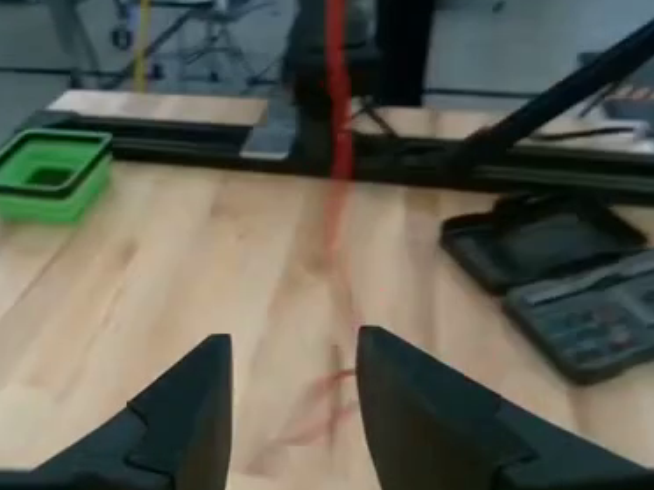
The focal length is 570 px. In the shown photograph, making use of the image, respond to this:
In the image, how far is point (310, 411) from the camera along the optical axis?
395 millimetres

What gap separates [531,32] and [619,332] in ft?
10.119

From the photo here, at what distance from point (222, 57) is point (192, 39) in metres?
0.227

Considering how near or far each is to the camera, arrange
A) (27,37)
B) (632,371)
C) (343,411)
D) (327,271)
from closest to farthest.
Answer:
(343,411) < (632,371) < (327,271) < (27,37)

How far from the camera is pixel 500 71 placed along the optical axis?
108.84 inches

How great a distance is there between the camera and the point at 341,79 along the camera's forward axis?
55.9 centimetres

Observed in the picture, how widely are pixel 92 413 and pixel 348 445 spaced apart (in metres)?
0.181

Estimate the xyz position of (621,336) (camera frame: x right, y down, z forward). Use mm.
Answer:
(208, 66, 439)

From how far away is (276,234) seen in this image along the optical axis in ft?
1.827

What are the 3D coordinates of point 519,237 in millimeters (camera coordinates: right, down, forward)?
(171, -6, 546)

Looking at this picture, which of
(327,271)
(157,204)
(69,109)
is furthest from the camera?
(69,109)

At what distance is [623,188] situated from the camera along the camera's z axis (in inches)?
23.60

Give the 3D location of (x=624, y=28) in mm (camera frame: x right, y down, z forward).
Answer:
(1503, -1106, 3185)

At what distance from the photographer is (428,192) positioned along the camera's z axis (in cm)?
62.1

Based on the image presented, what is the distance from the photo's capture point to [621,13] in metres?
3.399

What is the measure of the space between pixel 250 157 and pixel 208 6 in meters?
1.928

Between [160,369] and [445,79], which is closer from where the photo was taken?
[160,369]

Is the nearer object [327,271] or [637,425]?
[637,425]

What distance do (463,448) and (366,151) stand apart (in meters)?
0.593

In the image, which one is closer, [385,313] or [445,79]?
[385,313]

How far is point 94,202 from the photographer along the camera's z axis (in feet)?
1.940

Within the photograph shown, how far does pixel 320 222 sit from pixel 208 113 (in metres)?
0.274

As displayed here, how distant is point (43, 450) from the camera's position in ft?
1.175
